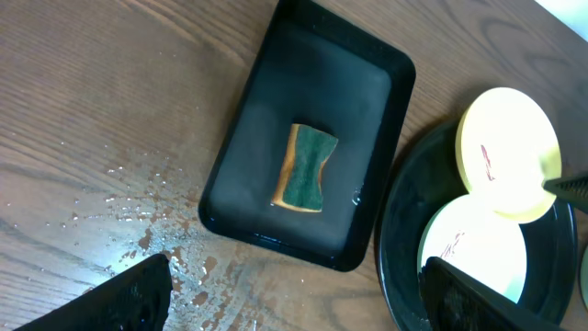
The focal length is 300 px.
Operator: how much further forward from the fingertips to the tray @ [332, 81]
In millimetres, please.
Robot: 311 mm more.
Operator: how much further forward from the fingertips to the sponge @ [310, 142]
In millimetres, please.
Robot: 234 mm more.
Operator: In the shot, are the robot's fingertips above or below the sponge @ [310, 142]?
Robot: The robot's fingertips appear below the sponge @ [310, 142] in the shot.
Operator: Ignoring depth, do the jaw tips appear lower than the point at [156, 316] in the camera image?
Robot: No.
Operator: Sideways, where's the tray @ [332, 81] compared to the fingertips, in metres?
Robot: 0.044 m to the right.
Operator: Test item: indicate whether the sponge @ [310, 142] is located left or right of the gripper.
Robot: I'd say right.
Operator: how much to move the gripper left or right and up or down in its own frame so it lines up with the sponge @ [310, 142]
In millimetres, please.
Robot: Move the gripper 16 mm to the right and 49 mm down.
